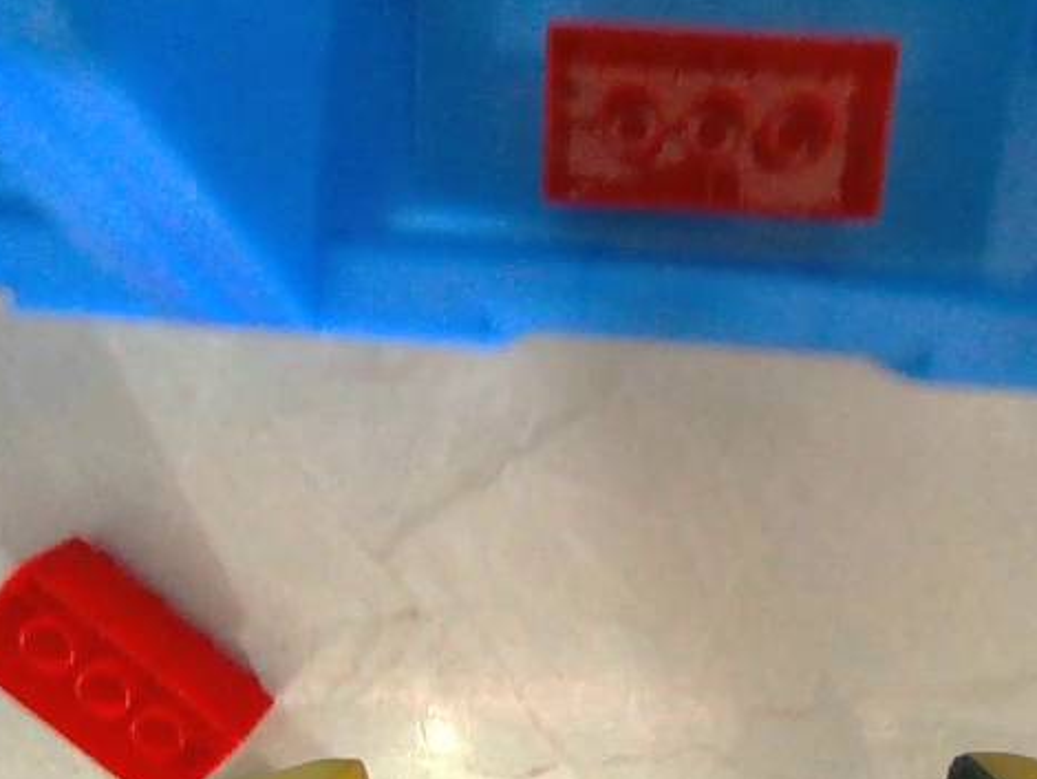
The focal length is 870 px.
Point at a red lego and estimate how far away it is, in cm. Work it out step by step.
Pixel: (73, 638)
Opposite edges: (5, 582), (223, 759)
Apparent span = sqrt((223 - 5)^2 + (759 - 582)^2) = 281 px
Physical span: about 6.3 cm
Distance from the camera = focal length * physical span / apparent span = 870 * 6.3 / 281 = 19.5 cm
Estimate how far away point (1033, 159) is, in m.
0.17
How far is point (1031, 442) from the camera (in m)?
0.20
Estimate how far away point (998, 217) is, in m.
0.18
